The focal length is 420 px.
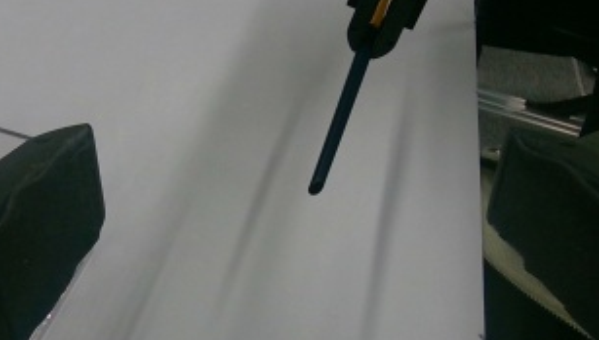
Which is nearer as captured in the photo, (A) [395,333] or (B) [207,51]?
(A) [395,333]

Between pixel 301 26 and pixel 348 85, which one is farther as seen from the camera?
pixel 301 26

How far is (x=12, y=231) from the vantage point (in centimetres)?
5.8

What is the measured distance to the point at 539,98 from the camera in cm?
118.6

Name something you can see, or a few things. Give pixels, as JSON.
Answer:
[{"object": "paintbrush", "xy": [338, 126]}]

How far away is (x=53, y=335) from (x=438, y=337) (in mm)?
192

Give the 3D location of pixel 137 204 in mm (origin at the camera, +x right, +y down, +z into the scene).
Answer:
(-97, 20, 245)

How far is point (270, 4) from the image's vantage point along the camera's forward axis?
38.7cm

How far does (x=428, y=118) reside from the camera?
12.71 inches

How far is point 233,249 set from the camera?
0.777 ft

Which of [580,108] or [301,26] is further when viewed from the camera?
[580,108]

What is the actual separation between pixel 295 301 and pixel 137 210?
4.14 inches

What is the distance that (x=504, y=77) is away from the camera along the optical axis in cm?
123.0

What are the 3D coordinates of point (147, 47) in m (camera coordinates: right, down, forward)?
(-0.123, -0.098, 0.329)

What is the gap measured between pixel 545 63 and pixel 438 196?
1.236m

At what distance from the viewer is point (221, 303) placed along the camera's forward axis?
0.217 m

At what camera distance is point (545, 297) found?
0.279 m

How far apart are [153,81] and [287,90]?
0.102 meters
